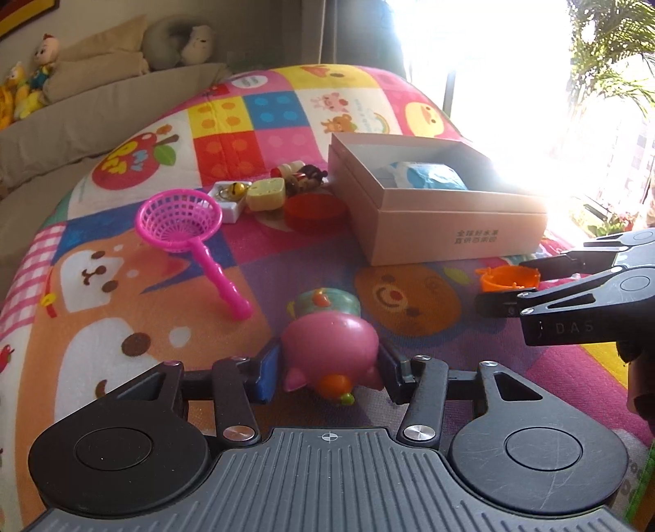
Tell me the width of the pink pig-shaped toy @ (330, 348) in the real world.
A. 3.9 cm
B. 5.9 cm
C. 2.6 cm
A
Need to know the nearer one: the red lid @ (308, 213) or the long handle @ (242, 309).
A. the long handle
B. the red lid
A
